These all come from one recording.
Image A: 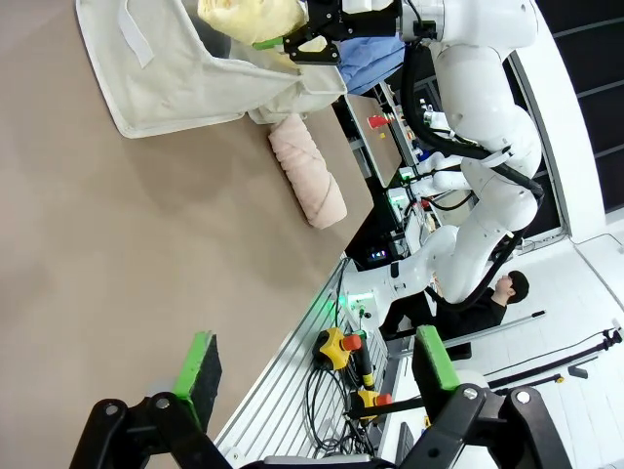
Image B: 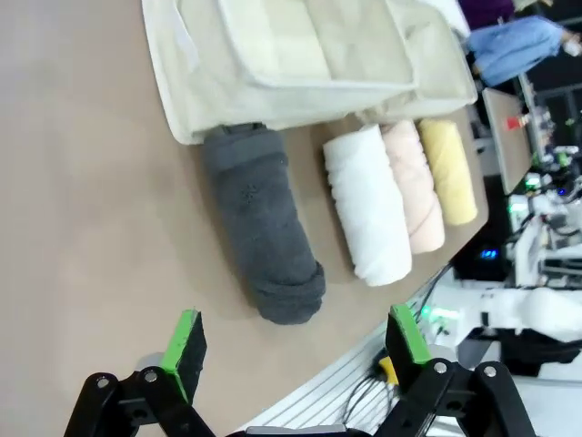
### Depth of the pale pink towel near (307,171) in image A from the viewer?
around 62.5 cm

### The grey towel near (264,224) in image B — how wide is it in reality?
around 7.2 cm

